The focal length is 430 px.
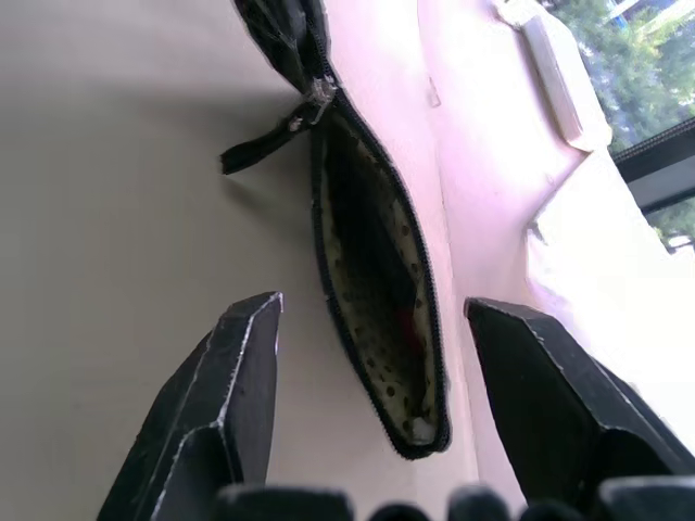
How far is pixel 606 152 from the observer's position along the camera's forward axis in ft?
1.835

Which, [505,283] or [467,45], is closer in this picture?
[505,283]

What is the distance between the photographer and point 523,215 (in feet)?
1.233

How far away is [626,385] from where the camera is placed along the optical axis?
0.063m

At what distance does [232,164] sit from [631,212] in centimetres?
52.2

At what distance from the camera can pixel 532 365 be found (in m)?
0.072

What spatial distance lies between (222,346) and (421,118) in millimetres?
311

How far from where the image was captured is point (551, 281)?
33.8 cm

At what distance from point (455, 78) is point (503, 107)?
0.078 meters

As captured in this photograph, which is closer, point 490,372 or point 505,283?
point 490,372

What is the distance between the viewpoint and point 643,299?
0.438m

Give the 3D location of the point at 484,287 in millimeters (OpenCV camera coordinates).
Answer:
(103, 19, 310)

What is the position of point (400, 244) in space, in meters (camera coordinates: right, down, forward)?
(0.023, -0.006, 0.169)

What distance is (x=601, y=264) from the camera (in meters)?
0.405

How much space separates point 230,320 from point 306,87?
12.5 centimetres

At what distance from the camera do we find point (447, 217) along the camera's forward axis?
0.314 metres

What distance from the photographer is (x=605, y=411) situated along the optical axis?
60 millimetres

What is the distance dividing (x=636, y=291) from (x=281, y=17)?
44.3cm

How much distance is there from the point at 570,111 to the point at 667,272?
23.3 centimetres

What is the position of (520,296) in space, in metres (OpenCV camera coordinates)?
(0.136, 0.028, 0.325)

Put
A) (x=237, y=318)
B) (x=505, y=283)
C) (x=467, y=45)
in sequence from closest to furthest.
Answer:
(x=237, y=318)
(x=505, y=283)
(x=467, y=45)

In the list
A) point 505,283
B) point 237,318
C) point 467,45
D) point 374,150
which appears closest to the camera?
point 237,318

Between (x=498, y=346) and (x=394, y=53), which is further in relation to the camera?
(x=394, y=53)
